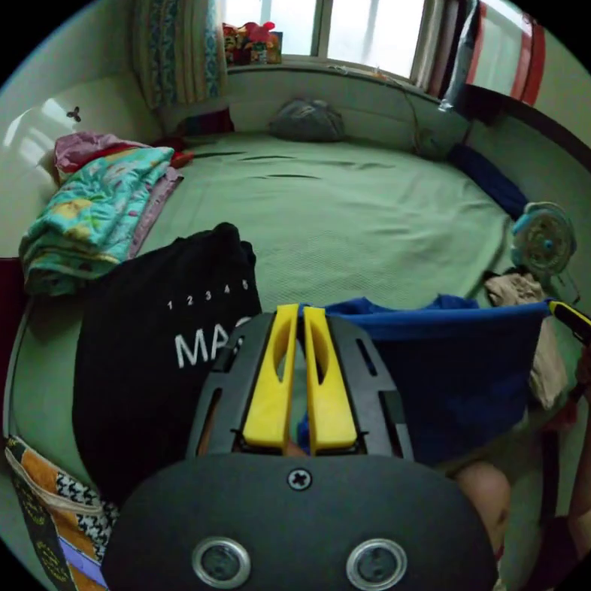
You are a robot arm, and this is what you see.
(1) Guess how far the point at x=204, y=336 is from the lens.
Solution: About 13.8 inches.
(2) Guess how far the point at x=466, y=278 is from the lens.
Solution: About 25.1 inches.
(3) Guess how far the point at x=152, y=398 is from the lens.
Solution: About 10.6 inches.
